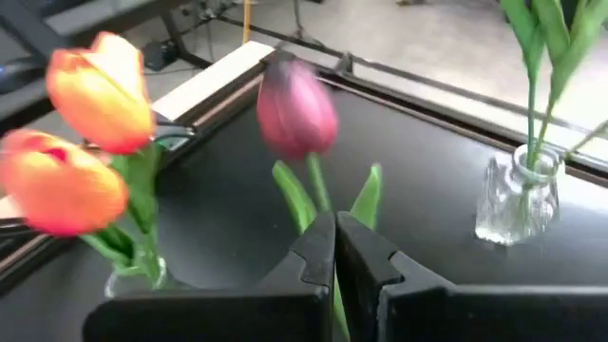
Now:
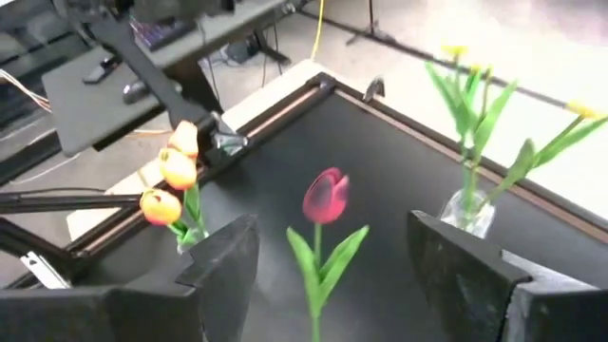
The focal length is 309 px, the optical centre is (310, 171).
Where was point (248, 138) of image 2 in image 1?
[194, 127]
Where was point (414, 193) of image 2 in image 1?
[424, 172]
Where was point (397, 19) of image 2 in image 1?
[322, 26]
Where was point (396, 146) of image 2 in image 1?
[386, 123]
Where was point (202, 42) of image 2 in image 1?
[113, 11]
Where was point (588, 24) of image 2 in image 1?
[486, 32]
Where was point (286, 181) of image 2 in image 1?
[256, 176]
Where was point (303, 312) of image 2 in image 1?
out of view
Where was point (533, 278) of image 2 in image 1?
on the gripper
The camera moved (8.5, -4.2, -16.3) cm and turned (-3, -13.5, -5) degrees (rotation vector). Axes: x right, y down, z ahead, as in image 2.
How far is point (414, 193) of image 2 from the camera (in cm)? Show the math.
Same point in image 1: (424, 172)
Lens distortion: small
Without the rotation = (424, 172) rotated by (3, 13.5, 5) degrees = (517, 170)
Shift in x = 517 - 414 = 103 px
Pixels from centre = 517 - 310 = 207 px
Depth = (focal length · move right - pixels from centre · move ahead) / shift = (309 · 8.5 - 207 · (-16.3)) / 103 = (2626.5 - (-3374.1)) / 103 = 6000.6 / 103 = 58.3 cm
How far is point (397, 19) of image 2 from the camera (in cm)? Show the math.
Same point in image 1: (322, 26)
Lens distortion: small
Without the rotation = (322, 26) rotated by (3, 13.5, 5) degrees = (413, 4)
Shift in x = 413 - 397 = 16 px
Pixels from centre = 413 - 310 = 103 px
Depth = (focal length · move right - pixels from centre · move ahead) / shift = (309 · 8.5 - 103 · (-16.3)) / 16 = (2626.5 - (-1678.9)) / 16 = 4305.4 / 16 = 269.1 cm
